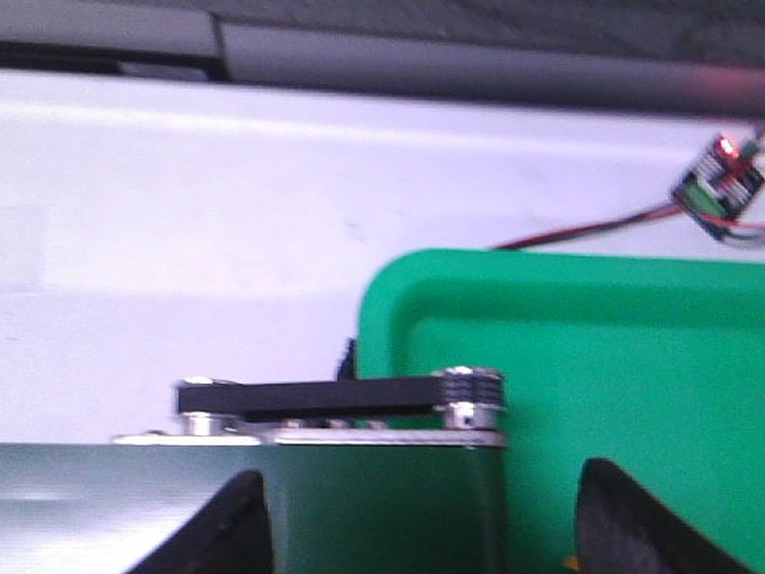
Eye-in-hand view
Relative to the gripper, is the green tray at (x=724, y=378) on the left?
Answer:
No
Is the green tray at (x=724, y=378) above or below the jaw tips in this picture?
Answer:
Above
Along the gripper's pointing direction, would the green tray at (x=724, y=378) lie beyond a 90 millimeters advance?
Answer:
Yes
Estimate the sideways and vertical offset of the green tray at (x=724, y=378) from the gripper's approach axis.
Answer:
Right by 140 millimeters, then down by 70 millimeters
